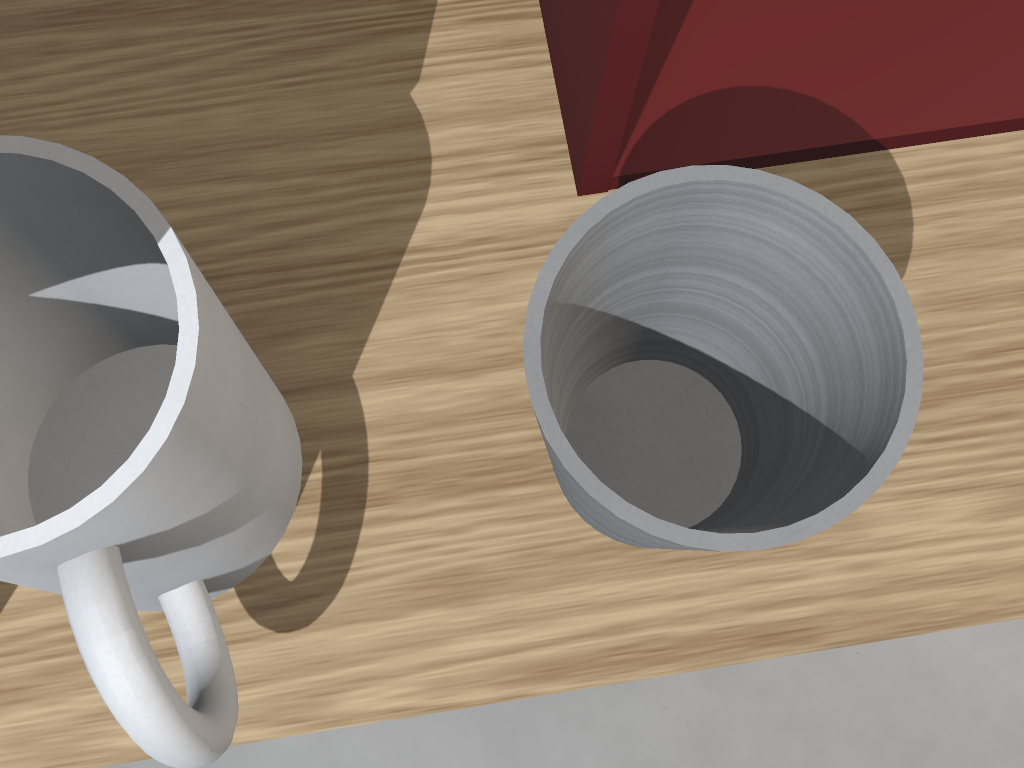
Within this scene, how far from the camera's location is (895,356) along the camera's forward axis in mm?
207

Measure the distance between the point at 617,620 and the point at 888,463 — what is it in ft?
0.317

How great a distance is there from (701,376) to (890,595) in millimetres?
69

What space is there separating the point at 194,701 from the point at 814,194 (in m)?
0.153

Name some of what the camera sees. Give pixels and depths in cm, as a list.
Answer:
- cup [720,361]: 27.6 cm

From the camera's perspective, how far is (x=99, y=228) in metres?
0.211

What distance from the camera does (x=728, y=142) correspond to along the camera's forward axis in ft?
0.982

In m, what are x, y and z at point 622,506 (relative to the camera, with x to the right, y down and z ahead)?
(0.019, 0.021, 0.195)

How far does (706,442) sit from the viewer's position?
0.283 meters

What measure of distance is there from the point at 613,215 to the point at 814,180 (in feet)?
0.380

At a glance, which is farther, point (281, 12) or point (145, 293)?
point (281, 12)

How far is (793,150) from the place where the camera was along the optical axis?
299mm

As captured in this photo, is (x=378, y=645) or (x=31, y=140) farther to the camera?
(x=378, y=645)

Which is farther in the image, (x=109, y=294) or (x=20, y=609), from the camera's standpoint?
(x=20, y=609)

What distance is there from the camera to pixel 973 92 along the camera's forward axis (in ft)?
1.002

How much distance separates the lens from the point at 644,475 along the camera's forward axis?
0.281 metres

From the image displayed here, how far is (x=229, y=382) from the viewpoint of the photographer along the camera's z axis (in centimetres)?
19.9

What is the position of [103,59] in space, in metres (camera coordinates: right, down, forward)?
(-0.109, -0.086, 0.309)
